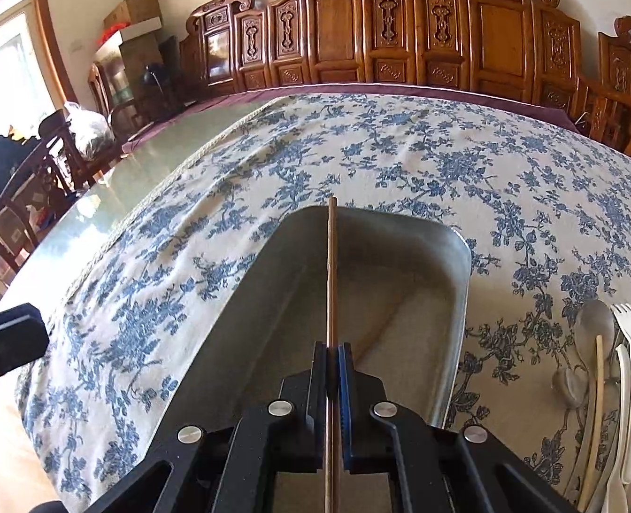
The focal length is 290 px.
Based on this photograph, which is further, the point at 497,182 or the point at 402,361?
the point at 497,182

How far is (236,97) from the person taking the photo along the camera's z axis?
124.4 centimetres

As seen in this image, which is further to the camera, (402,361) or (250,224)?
(250,224)

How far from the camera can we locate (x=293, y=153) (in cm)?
38.5

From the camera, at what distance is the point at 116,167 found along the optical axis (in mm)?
602

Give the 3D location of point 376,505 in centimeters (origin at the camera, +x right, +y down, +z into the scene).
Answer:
(3.0, 12.9, 10.7)

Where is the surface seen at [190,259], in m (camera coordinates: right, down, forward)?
(-0.122, 0.001, 0.266)

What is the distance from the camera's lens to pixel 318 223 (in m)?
0.201

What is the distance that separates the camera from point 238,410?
0.519ft

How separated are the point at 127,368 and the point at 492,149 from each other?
0.486 m

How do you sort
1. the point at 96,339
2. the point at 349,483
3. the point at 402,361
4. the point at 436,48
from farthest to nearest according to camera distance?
the point at 436,48 > the point at 96,339 > the point at 402,361 > the point at 349,483

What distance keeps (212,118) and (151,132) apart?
83.7cm

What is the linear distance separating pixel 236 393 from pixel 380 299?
0.379 feet

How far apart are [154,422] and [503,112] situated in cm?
67.7

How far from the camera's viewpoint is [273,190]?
0.322 meters

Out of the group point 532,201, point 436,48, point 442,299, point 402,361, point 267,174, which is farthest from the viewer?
point 436,48

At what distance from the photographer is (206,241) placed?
283mm

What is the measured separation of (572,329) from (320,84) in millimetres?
1347

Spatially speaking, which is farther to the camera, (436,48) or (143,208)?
(436,48)

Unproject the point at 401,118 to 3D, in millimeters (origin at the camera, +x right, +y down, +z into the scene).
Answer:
(136, -228, 420)

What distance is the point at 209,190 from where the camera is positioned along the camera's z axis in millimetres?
342

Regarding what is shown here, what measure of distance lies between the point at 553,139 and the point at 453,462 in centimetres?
53.9

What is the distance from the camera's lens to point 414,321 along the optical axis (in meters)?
0.179
